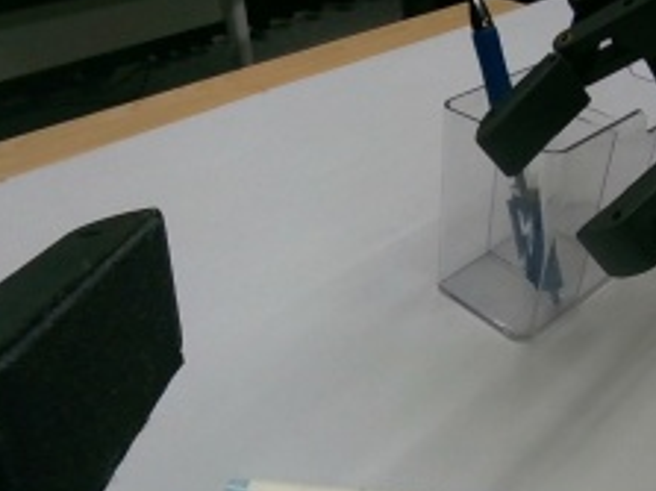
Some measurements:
> Locate the blue pen with one point.
489,51
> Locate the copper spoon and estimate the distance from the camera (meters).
no copper spoon in this image
